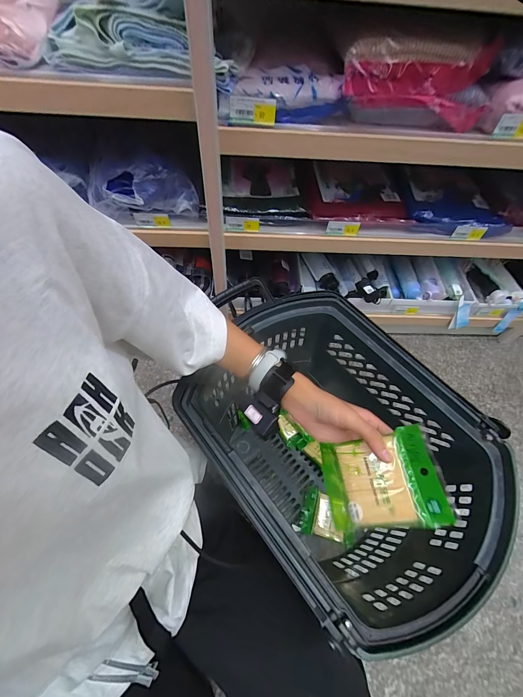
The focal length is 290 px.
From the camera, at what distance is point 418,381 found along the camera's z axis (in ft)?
1.642

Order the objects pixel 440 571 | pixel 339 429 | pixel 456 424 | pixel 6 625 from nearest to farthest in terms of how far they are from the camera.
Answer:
pixel 6 625 < pixel 339 429 < pixel 440 571 < pixel 456 424

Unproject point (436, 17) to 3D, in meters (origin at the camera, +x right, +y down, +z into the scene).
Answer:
(0.240, -0.453, 0.399)

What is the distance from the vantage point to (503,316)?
889mm

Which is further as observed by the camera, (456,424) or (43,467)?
(456,424)

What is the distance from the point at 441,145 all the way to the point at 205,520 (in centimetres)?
74.1

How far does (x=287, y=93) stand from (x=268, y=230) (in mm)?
262

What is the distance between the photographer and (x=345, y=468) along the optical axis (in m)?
0.331

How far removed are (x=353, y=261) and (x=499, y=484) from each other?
2.144 feet

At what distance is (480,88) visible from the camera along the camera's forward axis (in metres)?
0.516

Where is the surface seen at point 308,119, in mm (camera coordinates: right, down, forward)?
(83, -402, 510)

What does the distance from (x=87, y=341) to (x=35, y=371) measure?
3.9cm

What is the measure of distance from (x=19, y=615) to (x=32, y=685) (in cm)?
16.1

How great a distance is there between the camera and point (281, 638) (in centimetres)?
37.1

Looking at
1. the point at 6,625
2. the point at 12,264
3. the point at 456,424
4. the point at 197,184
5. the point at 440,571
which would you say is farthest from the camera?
the point at 197,184

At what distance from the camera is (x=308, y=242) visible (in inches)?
28.45

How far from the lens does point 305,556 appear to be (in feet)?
1.183

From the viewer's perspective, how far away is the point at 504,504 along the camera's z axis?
40.7 cm

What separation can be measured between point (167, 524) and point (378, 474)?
0.221 meters

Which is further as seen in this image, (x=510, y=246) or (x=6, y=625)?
(x=510, y=246)

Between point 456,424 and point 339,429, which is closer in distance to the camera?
point 339,429

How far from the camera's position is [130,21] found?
0.409m

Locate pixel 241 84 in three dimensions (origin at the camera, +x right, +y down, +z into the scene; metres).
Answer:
(-0.034, -0.439, 0.485)
